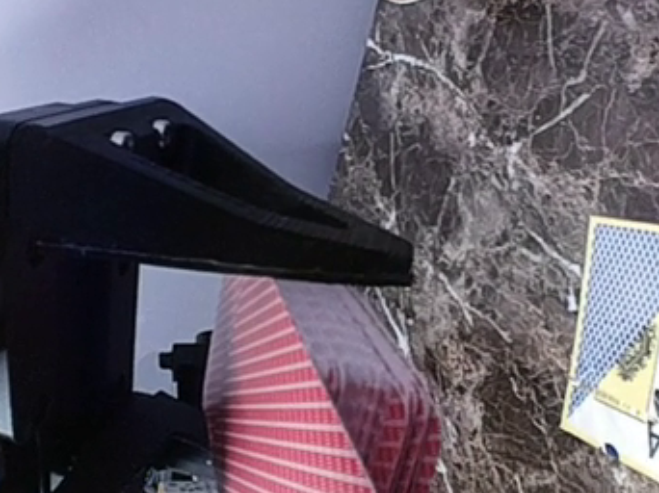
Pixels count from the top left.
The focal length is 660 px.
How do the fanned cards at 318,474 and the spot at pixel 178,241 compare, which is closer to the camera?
the fanned cards at 318,474
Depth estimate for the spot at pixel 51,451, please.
approximately 153mm
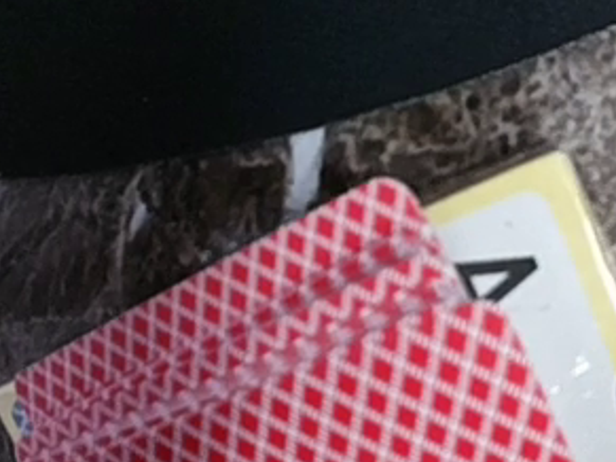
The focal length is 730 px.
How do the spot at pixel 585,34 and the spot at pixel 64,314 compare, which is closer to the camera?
the spot at pixel 585,34
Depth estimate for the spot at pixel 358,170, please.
approximately 103mm
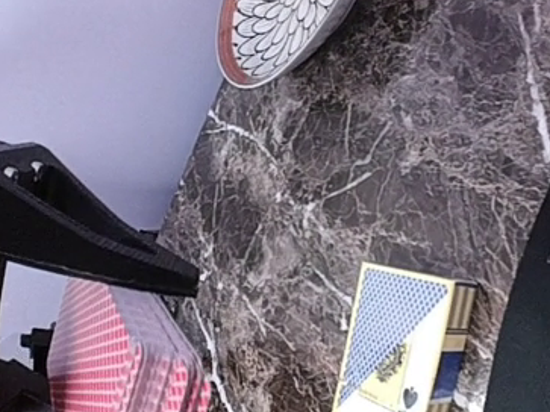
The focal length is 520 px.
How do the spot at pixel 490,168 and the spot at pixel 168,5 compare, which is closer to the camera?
the spot at pixel 490,168
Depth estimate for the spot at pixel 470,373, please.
approximately 231mm
